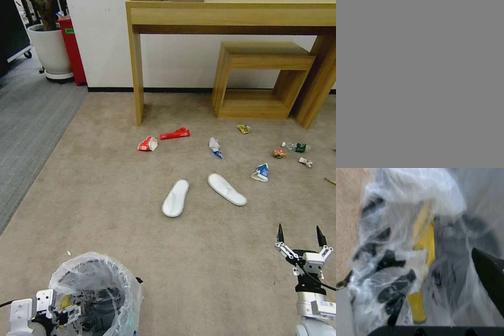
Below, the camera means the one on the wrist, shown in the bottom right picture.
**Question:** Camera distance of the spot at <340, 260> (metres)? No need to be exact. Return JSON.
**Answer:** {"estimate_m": 0.32}

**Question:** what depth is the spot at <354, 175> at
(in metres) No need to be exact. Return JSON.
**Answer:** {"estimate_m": 0.34}

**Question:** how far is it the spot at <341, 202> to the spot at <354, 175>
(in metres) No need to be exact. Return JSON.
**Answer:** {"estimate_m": 0.07}

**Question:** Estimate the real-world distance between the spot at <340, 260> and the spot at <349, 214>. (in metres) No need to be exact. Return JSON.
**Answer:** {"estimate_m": 0.10}

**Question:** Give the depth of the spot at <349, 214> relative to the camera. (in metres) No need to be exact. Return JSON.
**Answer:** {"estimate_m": 0.33}

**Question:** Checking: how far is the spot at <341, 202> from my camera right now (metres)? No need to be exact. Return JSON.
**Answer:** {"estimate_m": 0.34}

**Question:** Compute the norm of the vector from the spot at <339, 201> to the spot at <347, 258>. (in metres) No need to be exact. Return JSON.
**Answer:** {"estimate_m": 0.13}

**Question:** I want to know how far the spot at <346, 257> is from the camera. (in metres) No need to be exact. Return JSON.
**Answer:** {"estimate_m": 0.32}

